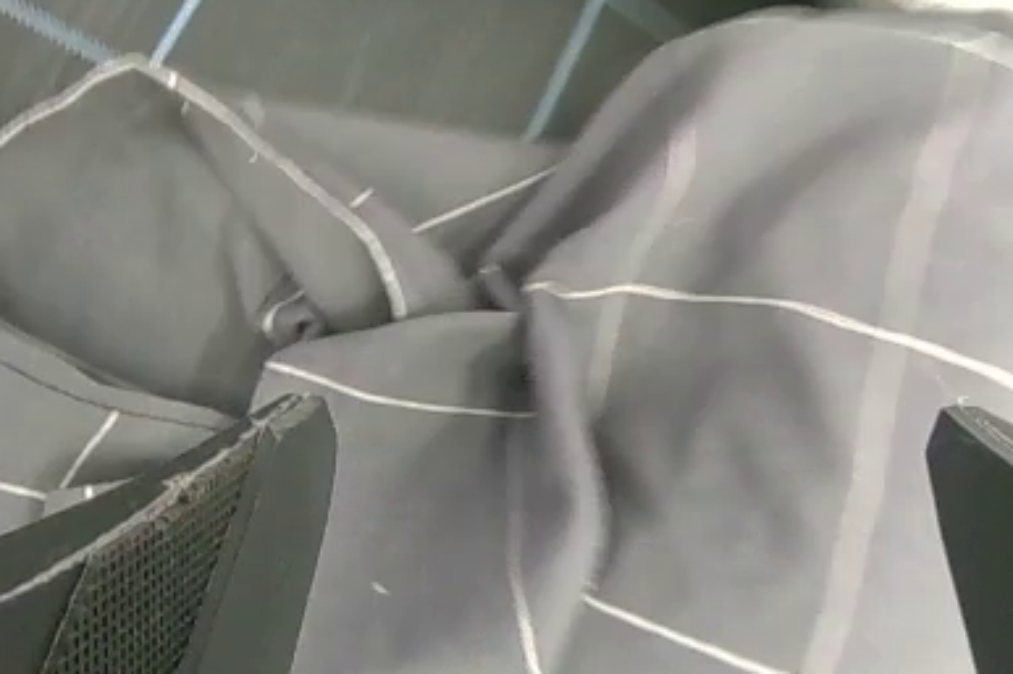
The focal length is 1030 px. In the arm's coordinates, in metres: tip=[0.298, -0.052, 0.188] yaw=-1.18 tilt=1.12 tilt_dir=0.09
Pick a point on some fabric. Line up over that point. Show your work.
Fabric: pixel (633, 670)
Going straight down, the gripper lands at: (364, 448)
Gap right in the image ≈ 0.057 m
Gap up in the image ≈ -0.054 m
Image right, in the arm's axes = (cos(yaw), sin(yaw)) = (cos(-1.18), sin(-1.18)) = (0.381, -0.925)
Image up, in the arm's axes = (-sin(yaw), cos(yaw)) = (0.925, 0.381)
Move = gap right × image right + gap up × image up = 0.057 × (0.381, -0.925) + (-0.054) × (0.925, 0.381) = (-0.028, -0.073) m
New position = tip + move = (0.298, -0.052) + (-0.028, -0.073) = (0.270, -0.125) m
Length of the move = √((-0.028)² + (-0.073)²) = 0.078 m
Lined up to begin with (within 0.02 m)? 0.078 ≥ 0.02, so no
